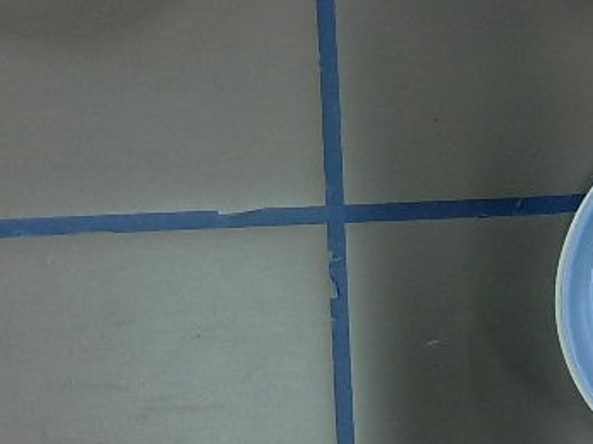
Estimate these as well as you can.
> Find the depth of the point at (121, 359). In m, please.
0.460 m
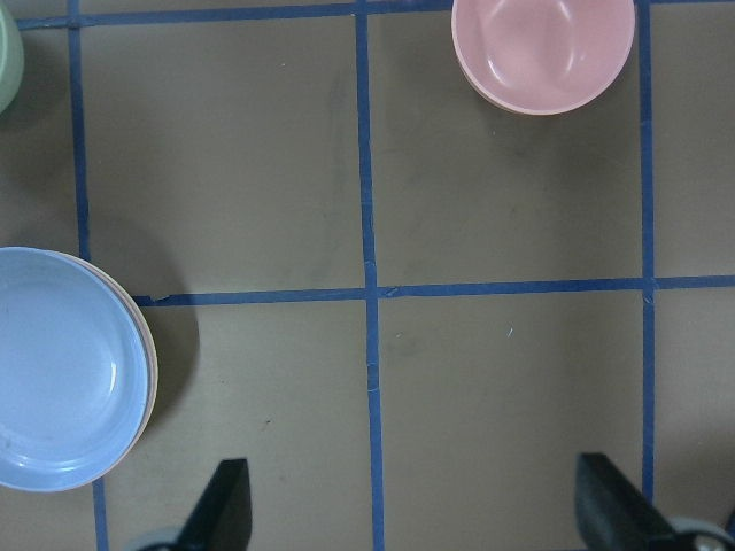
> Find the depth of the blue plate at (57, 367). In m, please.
0.457 m
